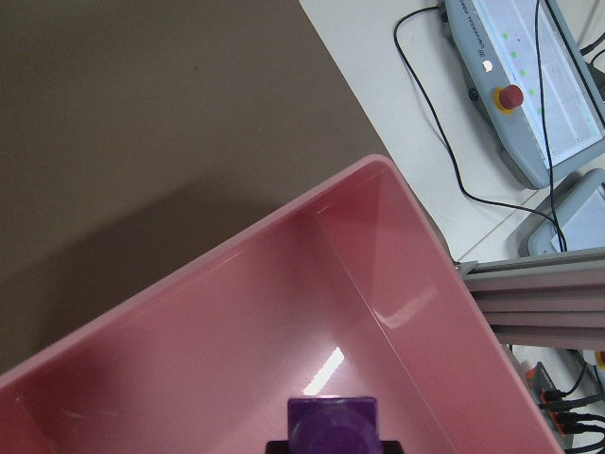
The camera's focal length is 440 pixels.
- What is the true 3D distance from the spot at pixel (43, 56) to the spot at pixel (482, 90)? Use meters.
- 0.489 m
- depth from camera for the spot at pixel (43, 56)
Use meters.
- 0.286 m
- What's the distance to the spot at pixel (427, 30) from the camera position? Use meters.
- 0.585 m
